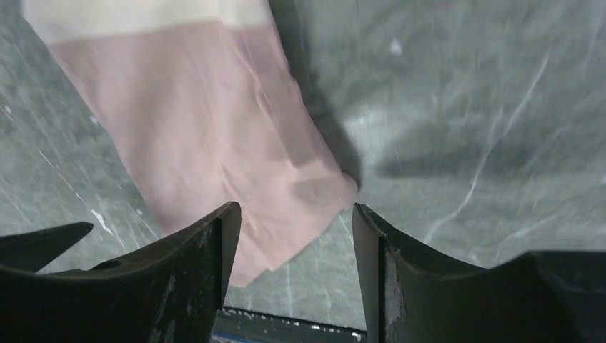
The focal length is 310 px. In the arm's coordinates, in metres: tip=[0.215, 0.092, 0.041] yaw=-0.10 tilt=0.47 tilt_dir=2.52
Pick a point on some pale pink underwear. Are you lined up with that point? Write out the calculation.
Pale pink underwear: at (173, 64)
Spot straight below the gripper: (320, 174)
Offset right in the picture ≈ -0.089 m
Offset up in the picture ≈ 0.049 m
Picture right, in the arm's axes = (cos(yaw), sin(yaw)) = (cos(-0.10), sin(-0.10)) = (0.995, -0.100)
Picture up, in the arm's axes = (-sin(yaw), cos(yaw)) = (0.100, 0.995)
Move = offset right × picture right + offset up × picture up = -0.089 × (0.995, -0.100) + 0.049 × (0.100, 0.995) = (-0.084, 0.058) m
Goal = tip + move = (0.215, 0.092) + (-0.084, 0.058) = (0.131, 0.150) m
Length of the move = √((-0.084)² + 0.058²) = 0.102 m
Lined up (within 0.02 m)? 0.102 ≥ 0.02, so no
